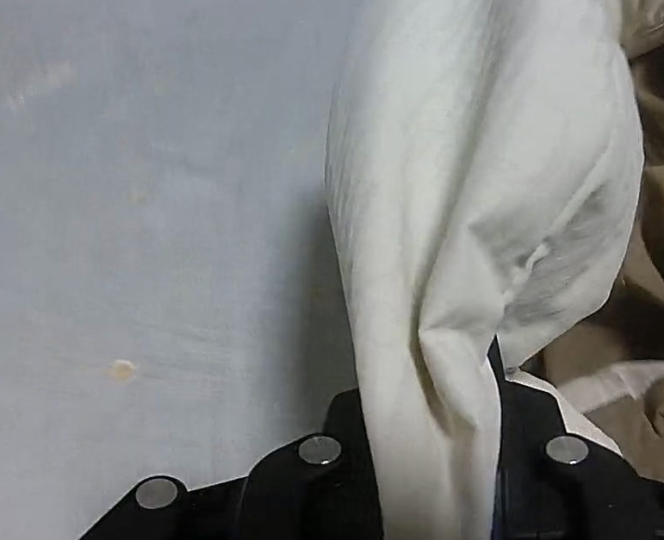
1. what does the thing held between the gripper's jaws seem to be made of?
thin woven fabric
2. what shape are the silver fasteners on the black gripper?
they're round, like flat discs.
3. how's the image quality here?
a bit soft and grainy
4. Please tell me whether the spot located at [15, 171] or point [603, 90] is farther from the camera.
The spot located at [15, 171].
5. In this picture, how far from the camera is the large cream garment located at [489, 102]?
9.3cm.
